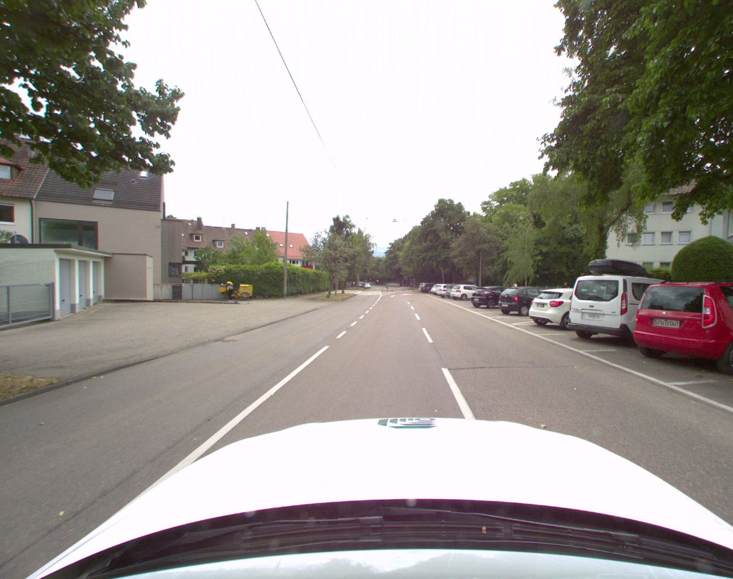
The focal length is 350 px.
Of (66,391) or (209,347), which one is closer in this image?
(66,391)

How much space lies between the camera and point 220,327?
13.1 metres

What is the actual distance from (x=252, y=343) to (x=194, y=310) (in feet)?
32.4

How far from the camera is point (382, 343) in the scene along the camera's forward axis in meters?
9.33

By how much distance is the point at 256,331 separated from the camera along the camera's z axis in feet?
40.6

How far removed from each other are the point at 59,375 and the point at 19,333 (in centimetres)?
590

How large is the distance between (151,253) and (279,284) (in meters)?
10.1

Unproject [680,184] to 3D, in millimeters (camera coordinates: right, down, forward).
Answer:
(9662, -3175, 9920)

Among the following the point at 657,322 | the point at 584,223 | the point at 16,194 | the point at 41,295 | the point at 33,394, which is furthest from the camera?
the point at 16,194

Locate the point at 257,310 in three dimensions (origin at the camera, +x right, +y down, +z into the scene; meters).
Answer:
(-5.75, 1.08, 19.72)

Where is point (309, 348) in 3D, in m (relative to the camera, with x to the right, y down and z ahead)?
(-1.37, 1.43, 8.95)

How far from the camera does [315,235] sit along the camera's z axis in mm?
32503

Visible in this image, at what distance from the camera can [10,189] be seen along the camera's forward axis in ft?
88.6

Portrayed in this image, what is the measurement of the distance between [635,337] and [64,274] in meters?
18.6

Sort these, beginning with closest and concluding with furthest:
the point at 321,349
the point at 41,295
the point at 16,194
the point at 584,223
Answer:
the point at 321,349 → the point at 41,295 → the point at 584,223 → the point at 16,194

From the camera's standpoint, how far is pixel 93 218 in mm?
28760

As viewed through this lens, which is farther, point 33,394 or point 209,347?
point 209,347

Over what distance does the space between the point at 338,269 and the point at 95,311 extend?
76.5ft

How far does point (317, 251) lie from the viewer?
106 feet

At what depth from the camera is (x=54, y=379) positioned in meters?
5.93

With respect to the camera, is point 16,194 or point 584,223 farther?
point 16,194

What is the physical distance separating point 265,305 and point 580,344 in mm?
19170

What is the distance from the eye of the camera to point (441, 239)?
53.3 m
